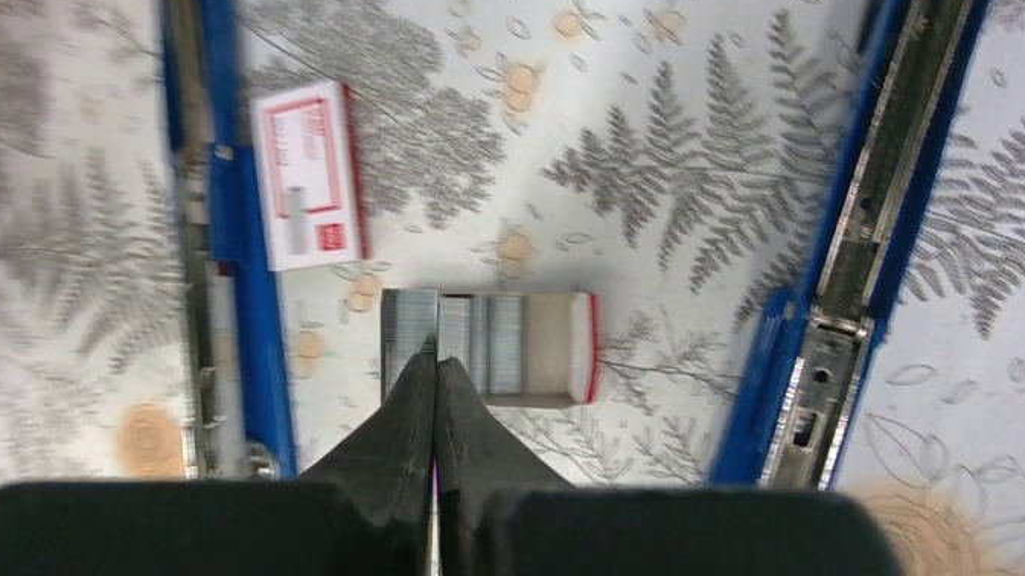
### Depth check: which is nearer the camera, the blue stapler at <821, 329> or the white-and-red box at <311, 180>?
blue stapler

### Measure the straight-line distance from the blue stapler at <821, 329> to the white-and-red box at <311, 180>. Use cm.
17.8

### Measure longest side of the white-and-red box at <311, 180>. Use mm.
67

